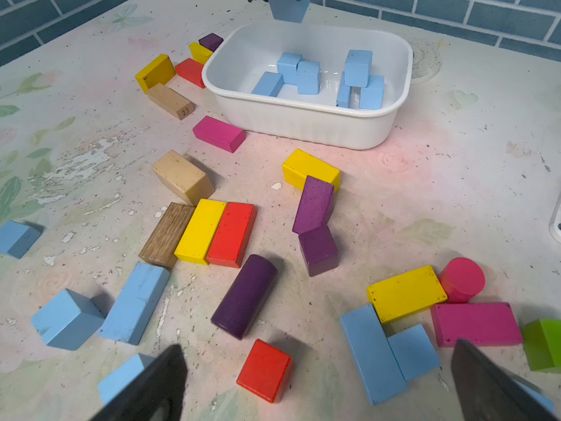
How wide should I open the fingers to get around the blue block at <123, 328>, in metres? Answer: That'd be about 0.032 metres.
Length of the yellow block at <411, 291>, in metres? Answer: 0.060 metres.
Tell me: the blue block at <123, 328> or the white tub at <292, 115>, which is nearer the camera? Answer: It's the blue block.
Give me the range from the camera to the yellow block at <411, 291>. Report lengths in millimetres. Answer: About 236 millimetres from the camera.
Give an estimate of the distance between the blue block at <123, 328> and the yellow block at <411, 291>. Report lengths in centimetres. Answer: Roughly 24.0 centimetres.
